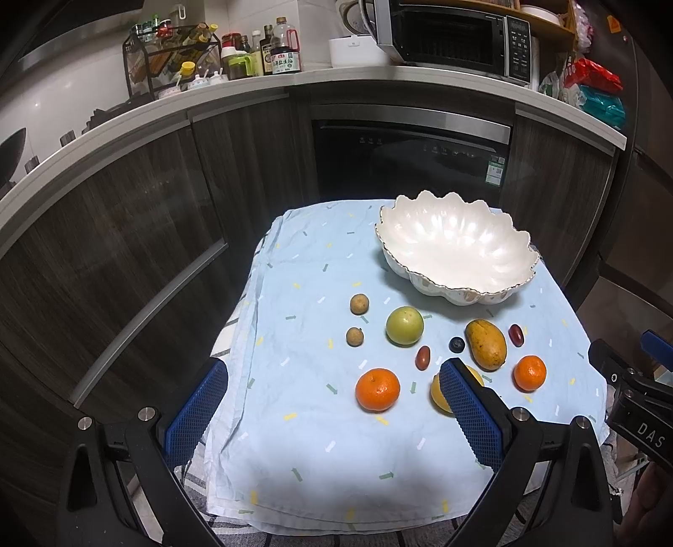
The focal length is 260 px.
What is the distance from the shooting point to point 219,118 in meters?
0.459

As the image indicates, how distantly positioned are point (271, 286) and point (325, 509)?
12.52 inches

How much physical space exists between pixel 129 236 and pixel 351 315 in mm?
441

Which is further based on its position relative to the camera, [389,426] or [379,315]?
[379,315]

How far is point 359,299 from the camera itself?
1.138 feet

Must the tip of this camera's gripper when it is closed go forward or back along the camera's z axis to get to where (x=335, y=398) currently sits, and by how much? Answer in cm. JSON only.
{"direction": "forward", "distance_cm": 13.8}

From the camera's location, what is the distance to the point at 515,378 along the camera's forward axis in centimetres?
24.3

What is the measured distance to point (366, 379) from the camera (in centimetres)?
25.0

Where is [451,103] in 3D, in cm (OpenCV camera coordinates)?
(29.1, -45.1, 46.6)

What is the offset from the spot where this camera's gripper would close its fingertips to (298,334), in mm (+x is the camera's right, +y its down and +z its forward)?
(-46, 28, 202)

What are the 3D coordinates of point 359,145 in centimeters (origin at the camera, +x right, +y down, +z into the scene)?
(7.8, -41.5, 67.7)

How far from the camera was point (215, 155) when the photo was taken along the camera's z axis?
0.498 m

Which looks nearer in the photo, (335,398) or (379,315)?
(335,398)

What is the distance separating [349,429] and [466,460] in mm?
132

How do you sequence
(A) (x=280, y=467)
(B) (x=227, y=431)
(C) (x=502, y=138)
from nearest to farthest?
(A) (x=280, y=467) → (B) (x=227, y=431) → (C) (x=502, y=138)

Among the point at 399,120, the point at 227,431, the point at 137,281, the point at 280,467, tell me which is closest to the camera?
the point at 280,467

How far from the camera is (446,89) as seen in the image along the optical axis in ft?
1.464

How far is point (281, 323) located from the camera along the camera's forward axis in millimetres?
347

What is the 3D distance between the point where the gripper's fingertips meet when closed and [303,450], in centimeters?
16.5

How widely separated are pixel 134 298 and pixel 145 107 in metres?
0.383

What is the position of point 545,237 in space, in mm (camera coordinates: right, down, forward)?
(613, -141, 547)

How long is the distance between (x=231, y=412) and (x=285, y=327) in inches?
5.34

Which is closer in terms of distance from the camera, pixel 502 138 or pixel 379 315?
pixel 379 315

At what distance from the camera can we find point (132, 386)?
0.441m

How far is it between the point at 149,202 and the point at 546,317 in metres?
0.740

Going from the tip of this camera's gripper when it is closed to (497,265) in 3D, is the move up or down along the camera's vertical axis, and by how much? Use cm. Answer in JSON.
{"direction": "up", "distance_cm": 7.3}

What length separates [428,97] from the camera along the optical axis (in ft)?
1.592
